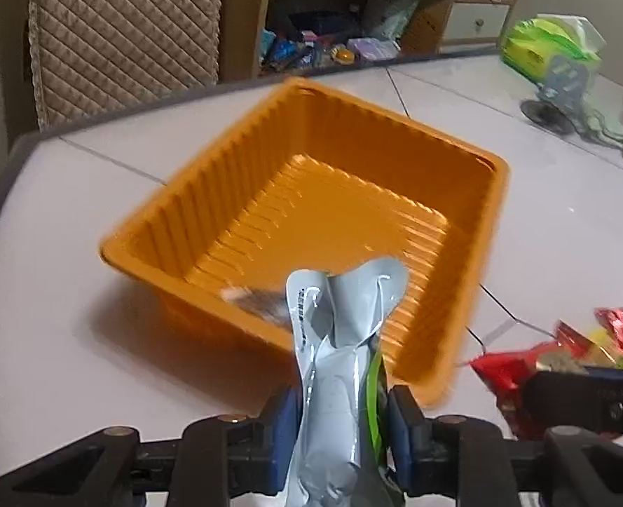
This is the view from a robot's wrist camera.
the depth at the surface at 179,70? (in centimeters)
112.4
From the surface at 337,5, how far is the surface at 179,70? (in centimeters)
63.9
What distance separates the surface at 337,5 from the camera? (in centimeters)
150.1
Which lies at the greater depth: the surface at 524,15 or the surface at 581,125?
surface at 524,15
